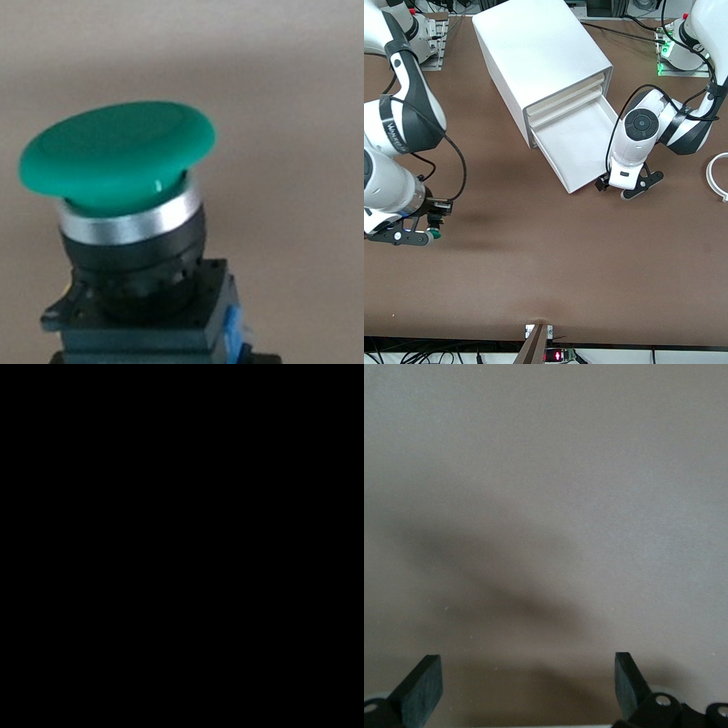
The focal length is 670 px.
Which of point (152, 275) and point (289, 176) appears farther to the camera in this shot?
point (289, 176)

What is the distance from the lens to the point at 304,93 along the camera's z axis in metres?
0.39

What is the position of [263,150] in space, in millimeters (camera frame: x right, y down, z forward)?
(50, -20, 401)

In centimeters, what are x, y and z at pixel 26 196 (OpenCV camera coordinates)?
(-9.5, 0.9, 41.5)

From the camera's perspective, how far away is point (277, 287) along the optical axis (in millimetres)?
422

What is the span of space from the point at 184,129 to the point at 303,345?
32.7 centimetres

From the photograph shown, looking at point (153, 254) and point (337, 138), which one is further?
point (337, 138)

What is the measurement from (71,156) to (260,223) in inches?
11.54

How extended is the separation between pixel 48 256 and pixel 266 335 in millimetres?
148

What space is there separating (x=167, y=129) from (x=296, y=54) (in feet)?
0.88

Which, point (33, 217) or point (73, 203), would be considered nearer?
point (73, 203)

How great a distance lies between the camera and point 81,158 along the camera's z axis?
0.421 feet

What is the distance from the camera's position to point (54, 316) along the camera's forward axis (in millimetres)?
145

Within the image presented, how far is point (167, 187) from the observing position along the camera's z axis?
0.434ft

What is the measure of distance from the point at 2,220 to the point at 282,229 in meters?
0.17

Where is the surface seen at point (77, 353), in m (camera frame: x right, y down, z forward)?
(-0.022, 0.036, 0.143)

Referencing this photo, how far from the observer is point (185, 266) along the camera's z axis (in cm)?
14.0

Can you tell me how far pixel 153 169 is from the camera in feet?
0.42

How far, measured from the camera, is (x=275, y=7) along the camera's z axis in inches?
14.97

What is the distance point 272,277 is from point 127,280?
0.974 ft

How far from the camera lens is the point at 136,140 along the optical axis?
0.440 feet
